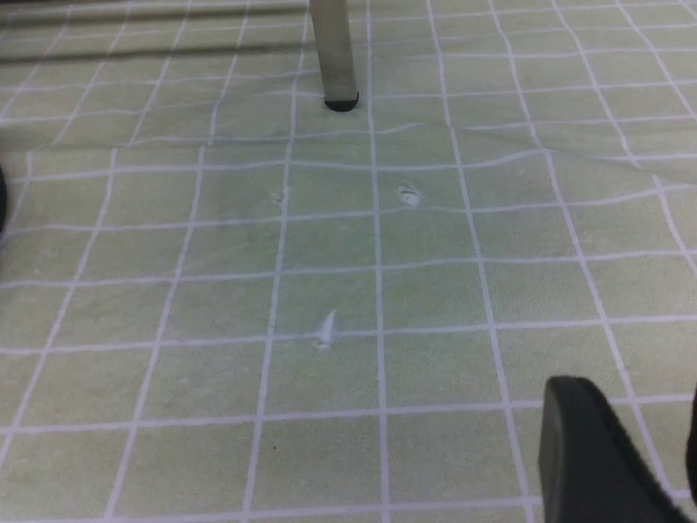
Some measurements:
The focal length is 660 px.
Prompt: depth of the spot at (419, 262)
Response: About 32.5 cm.

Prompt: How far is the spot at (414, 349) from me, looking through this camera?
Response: About 28.6 cm.

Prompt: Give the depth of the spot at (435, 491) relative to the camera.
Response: About 23.7 cm.

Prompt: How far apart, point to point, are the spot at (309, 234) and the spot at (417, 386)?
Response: About 11.5 cm.

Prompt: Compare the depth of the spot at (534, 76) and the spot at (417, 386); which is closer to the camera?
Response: The spot at (417, 386).

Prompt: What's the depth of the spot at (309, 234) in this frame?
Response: About 35.2 cm.

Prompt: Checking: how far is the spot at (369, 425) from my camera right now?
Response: About 26.1 cm.

